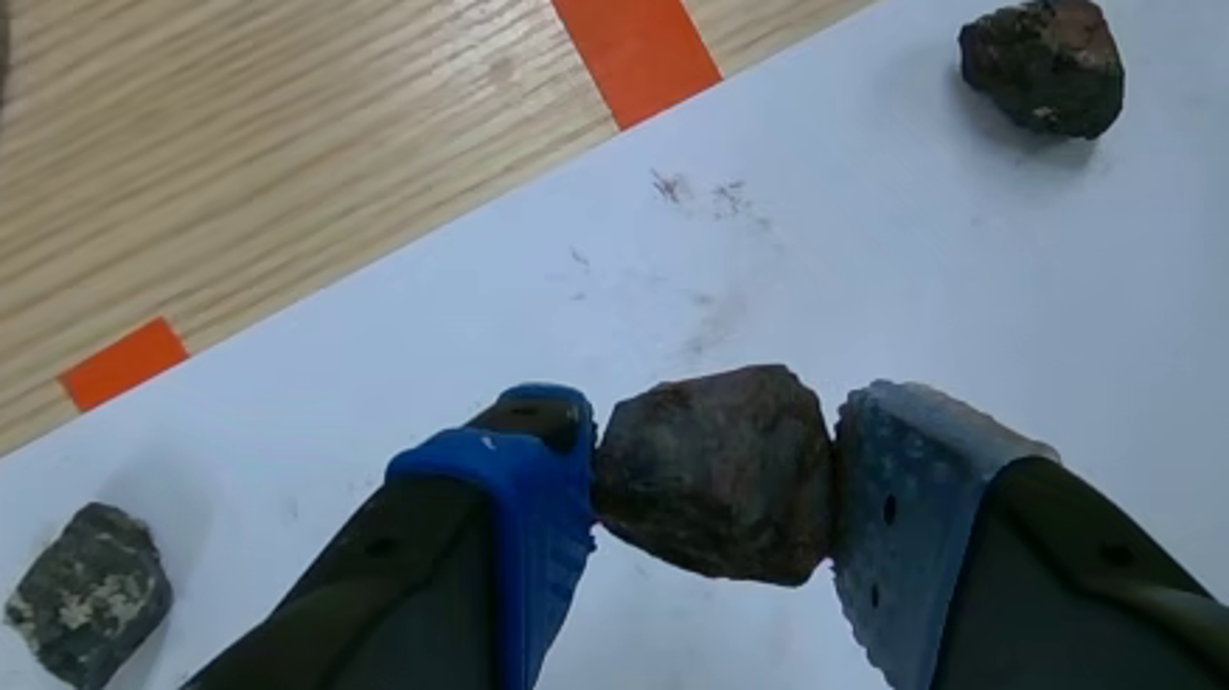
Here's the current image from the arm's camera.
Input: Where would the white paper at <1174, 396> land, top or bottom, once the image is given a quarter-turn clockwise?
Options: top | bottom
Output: bottom
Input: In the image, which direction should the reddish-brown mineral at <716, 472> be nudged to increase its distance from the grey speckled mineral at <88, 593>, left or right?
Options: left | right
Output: right
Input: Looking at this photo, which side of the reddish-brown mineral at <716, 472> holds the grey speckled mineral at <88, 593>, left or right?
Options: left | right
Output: left
